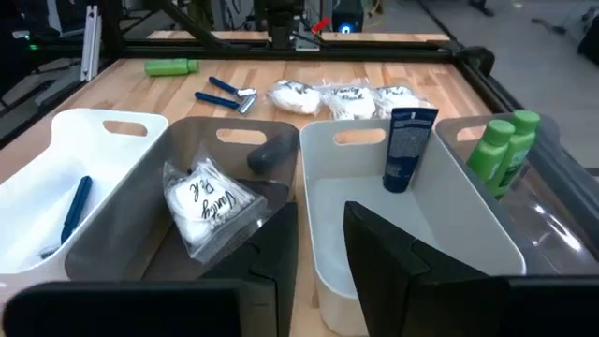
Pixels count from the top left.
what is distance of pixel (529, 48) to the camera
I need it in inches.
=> 116.6
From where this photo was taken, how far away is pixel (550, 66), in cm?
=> 265.5
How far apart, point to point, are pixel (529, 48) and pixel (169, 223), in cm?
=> 377.5
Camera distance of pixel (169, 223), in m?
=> 0.321
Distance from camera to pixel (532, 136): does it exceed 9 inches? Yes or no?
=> yes
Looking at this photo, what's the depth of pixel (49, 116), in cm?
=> 49.1
